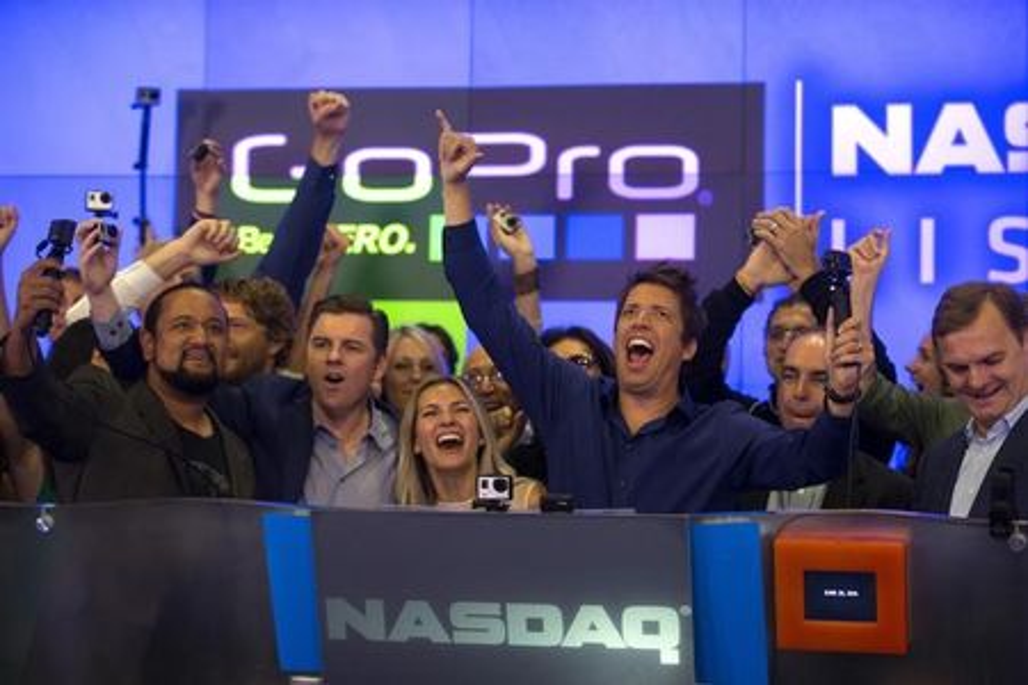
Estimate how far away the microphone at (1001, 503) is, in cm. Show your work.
Opposite edges: (1003, 467), (1003, 538)
Real span parallel to the image plane ≈ 9.3 cm
Span in pixels = 538 - 467 = 71 px
Focal length ≈ 1870 px
Distance from the camera = focal length * real span / span in pixels = 1870 * 9.3 / 71 = 244.9 cm
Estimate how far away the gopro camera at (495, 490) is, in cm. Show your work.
Opposite edges: (475, 492), (512, 492)
Real span parallel to the image plane ≈ 5.2 cm
Span in pixels = 512 - 475 = 37 px
Distance from the camera = focal length * real span / span in pixels = 1870 * 5.2 / 37 = 262.8 cm
